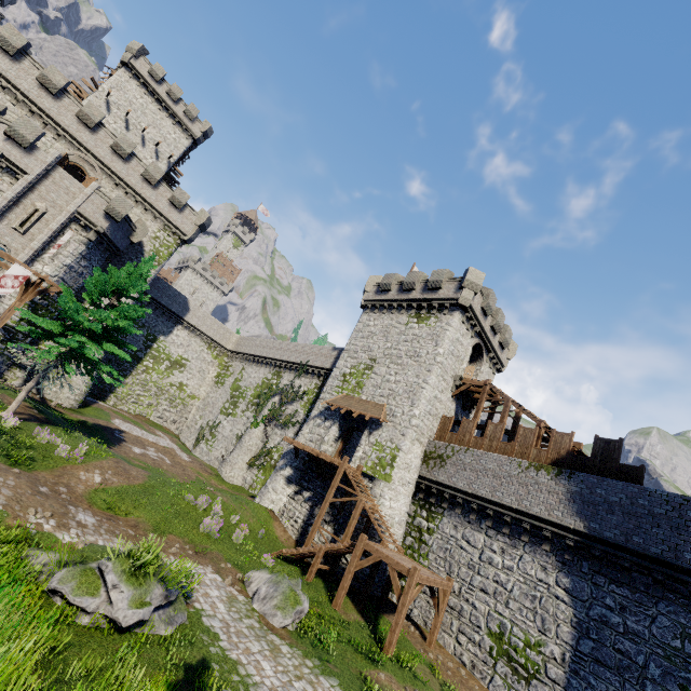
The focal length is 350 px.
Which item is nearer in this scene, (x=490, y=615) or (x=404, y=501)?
(x=490, y=615)

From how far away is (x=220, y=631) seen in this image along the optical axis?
10.3 meters

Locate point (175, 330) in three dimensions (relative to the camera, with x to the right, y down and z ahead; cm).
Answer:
(-2218, -190, 4506)

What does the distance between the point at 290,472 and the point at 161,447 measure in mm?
14703

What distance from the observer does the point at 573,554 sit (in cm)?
1516

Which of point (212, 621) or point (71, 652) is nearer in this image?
point (71, 652)

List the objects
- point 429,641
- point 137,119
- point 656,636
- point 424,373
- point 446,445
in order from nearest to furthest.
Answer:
point 656,636 → point 429,641 → point 446,445 → point 424,373 → point 137,119

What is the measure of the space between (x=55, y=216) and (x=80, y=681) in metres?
32.0

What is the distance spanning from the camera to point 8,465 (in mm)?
13086

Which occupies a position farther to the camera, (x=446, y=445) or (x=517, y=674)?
(x=446, y=445)

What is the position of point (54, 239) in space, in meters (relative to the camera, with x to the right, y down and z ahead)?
(-22.80, -8.33, 27.08)

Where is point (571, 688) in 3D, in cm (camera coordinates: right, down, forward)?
(856, 1298, 1308)

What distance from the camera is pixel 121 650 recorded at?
7.28m

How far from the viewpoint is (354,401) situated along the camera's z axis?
2691 centimetres

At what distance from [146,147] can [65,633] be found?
51383 millimetres

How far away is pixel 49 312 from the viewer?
92.7 feet

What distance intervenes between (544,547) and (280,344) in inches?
1314

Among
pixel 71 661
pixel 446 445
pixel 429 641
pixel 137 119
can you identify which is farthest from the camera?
pixel 137 119

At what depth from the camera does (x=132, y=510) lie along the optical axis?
15336 millimetres

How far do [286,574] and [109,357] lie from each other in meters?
36.2

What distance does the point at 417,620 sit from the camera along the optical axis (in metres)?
18.7

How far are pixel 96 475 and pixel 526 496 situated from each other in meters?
20.9

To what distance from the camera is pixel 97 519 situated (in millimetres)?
13070
